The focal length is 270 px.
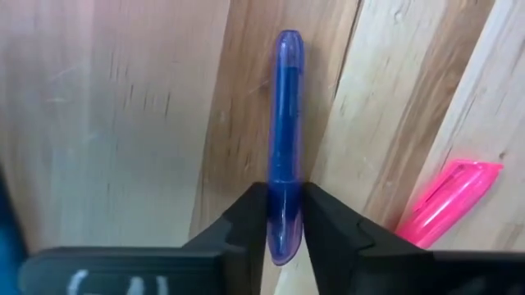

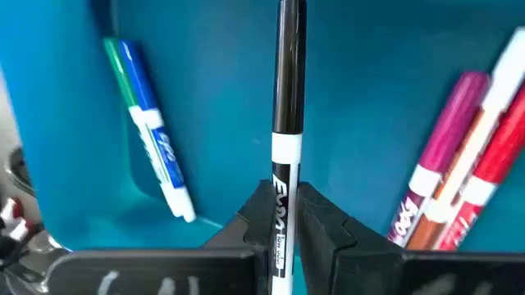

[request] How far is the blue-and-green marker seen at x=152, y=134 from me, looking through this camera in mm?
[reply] 181 mm
